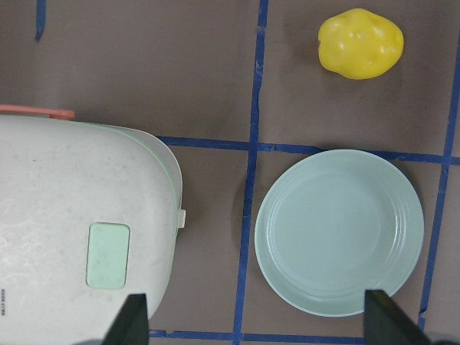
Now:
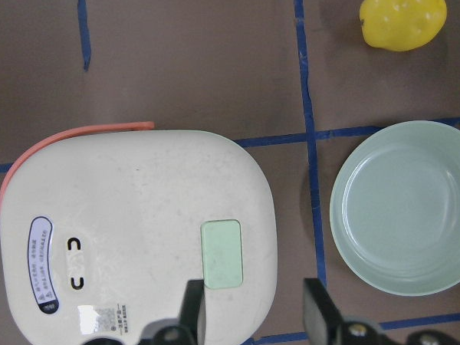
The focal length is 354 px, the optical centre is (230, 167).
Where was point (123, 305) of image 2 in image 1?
[3, 289]
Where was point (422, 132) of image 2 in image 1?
[360, 162]
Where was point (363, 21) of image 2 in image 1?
[319, 42]
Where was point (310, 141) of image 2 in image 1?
[251, 151]
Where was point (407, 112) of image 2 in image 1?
[351, 139]
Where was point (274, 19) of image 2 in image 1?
[236, 23]
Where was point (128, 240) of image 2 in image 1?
[15, 227]
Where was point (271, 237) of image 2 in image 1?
[162, 246]
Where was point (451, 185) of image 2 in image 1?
[379, 217]
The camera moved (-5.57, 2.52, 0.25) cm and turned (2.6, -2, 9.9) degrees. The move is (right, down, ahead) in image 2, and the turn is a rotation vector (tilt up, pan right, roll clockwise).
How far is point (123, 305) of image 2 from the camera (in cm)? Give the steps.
In image 1: (3, 289)
Lens distortion: small
Corrected for the turn = (3, 289) rotated by (-2.6, 2, -9.9) degrees = (41, 341)
Parallax in x = 41 − 123 = -82 px
Pixels from centre = 41 − 230 = -189 px
Depth = (focal length × move right − pixels from centre × move ahead) ÷ parallax = (354 × (-5.57) − (-189) × 0.25) ÷ (-82) = (-1971.78 − (-47.25)) ÷ (-82) = -1924.53 ÷ (-82) = 23.5 cm
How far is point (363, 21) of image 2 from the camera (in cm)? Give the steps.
In image 1: (319, 42)
Lens distortion: small
Corrected for the turn = (319, 42) rotated by (-2.6, 2, -9.9) degrees = (309, 44)
Parallax in x = 309 − 363 = -54 px
Pixels from centre = 309 − 230 = 79 px
Depth = (focal length × move right − pixels from centre × move ahead) ÷ parallax = (354 × (-5.57) − 79 × 0.25) ÷ (-54) = (-1971.78 − 19.75) ÷ (-54) = -1991.53 ÷ (-54) = 36.9 cm
